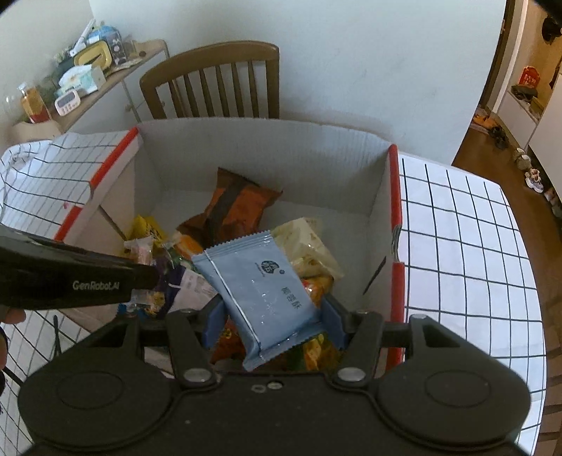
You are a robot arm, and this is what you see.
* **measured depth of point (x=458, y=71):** 64.2 cm
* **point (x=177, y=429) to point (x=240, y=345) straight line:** 14.8 cm
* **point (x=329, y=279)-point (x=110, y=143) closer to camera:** Point (x=329, y=279)
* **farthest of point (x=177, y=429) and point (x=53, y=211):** Point (x=53, y=211)
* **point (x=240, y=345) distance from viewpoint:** 18.0 cm
